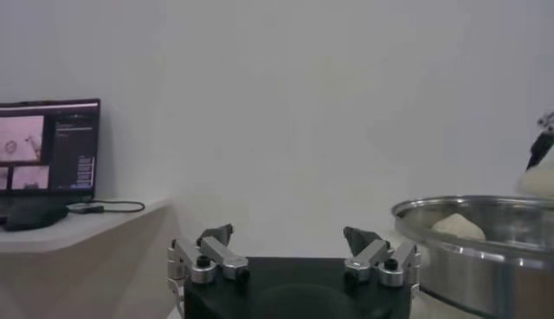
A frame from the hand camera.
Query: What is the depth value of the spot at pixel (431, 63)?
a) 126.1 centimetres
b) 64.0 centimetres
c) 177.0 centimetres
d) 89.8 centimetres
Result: b
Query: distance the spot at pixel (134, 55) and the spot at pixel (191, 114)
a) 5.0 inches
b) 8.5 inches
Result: b
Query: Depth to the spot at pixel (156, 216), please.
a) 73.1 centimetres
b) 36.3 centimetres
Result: a
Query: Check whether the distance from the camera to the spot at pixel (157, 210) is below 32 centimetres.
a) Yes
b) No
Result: b
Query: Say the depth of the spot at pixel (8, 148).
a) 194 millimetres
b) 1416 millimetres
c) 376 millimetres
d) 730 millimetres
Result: d
